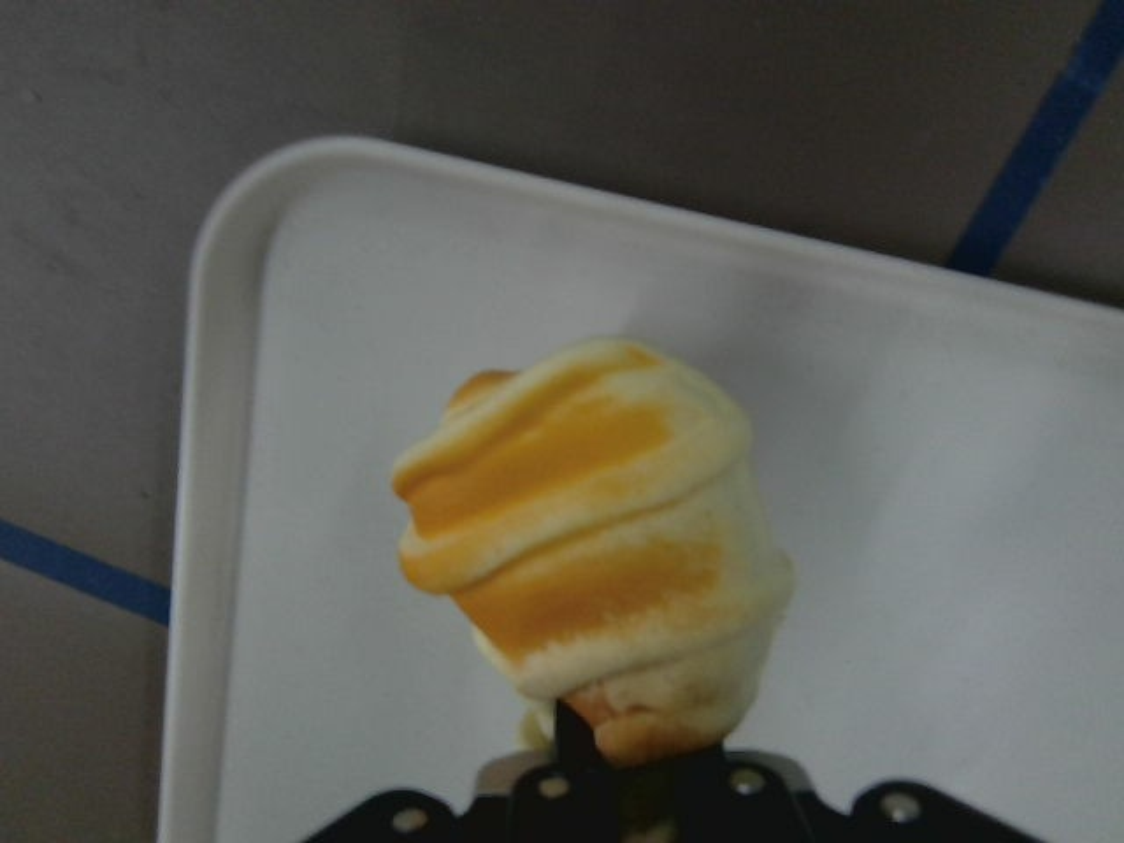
the bread width (real) (meters)	0.07
the cream-white rectangular tray at pixel (938, 411) / the bread at pixel (580, 492) distance (meters)	0.10
